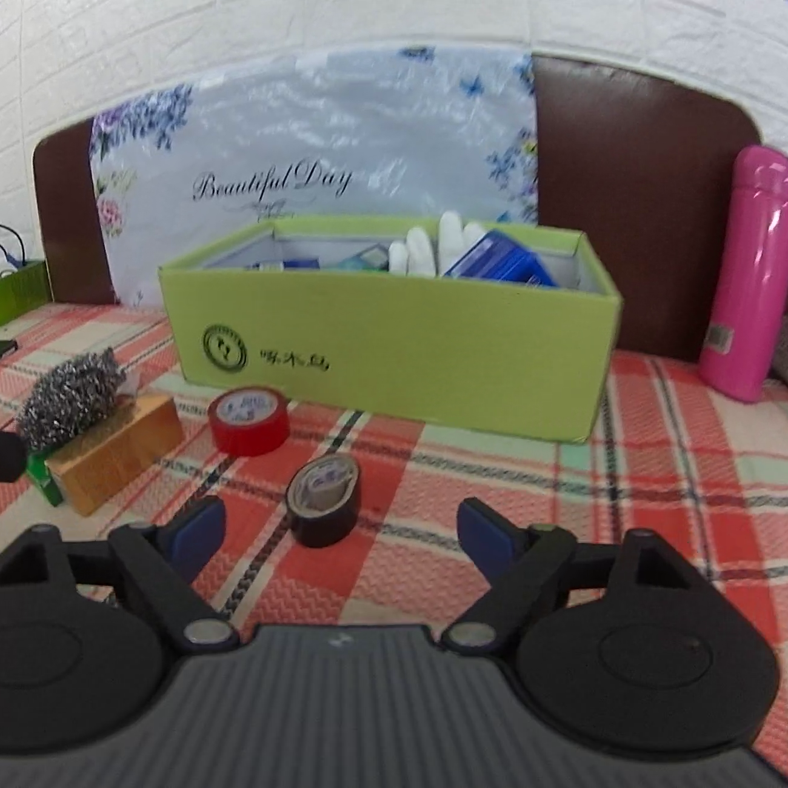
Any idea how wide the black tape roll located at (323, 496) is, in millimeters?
32mm.
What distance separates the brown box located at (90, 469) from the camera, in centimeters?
20.9cm.
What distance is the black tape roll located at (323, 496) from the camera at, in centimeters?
19.5cm.
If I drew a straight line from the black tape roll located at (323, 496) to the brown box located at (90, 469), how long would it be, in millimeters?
125mm.
